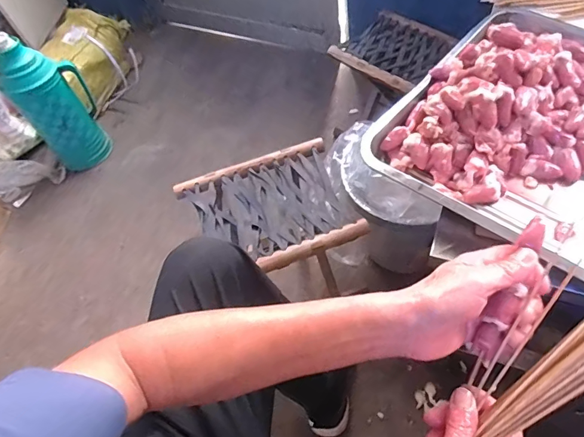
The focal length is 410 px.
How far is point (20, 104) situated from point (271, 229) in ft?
2.34

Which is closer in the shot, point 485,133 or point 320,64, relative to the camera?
point 485,133

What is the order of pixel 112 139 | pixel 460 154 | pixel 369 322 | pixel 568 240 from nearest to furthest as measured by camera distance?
pixel 369 322
pixel 568 240
pixel 460 154
pixel 112 139

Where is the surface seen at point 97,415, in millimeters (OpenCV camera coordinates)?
(-126, 129, 278)

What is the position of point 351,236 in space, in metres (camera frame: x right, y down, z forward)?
(0.102, 0.030, 0.695)

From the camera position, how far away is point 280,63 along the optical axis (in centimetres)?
136.1

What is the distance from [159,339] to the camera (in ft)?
1.11

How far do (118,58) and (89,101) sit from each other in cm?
19.3

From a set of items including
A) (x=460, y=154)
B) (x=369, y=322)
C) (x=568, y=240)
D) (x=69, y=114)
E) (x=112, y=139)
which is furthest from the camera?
(x=112, y=139)

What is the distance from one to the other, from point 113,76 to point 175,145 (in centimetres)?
30.9

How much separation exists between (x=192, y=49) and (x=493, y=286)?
135.5 centimetres

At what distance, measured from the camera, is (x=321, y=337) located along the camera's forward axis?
1.073ft

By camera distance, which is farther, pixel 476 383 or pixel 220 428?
pixel 220 428

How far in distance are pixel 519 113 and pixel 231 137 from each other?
94.2 centimetres

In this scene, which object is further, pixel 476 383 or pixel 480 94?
pixel 480 94

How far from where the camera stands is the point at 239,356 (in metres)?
0.33

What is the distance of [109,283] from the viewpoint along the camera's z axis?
1032mm

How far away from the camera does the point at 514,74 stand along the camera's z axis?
1.387 ft

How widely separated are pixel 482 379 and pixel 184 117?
1.20 m

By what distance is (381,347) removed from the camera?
0.33 metres

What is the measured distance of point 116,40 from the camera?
137.6 centimetres

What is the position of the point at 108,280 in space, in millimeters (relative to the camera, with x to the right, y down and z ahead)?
(-439, 152, 1034)

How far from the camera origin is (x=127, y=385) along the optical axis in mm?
316
